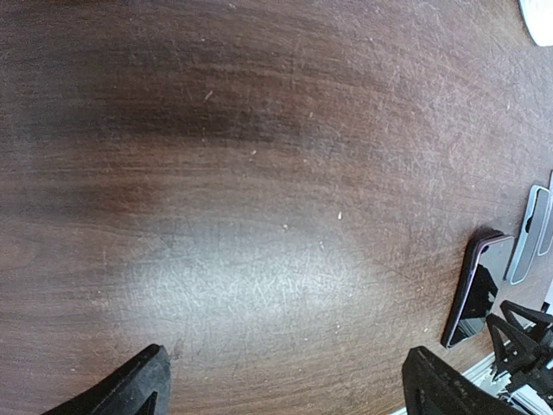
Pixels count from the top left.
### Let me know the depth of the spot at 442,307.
27.9 centimetres

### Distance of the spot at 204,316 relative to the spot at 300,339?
7.8 centimetres

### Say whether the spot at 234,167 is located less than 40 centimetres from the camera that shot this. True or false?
True

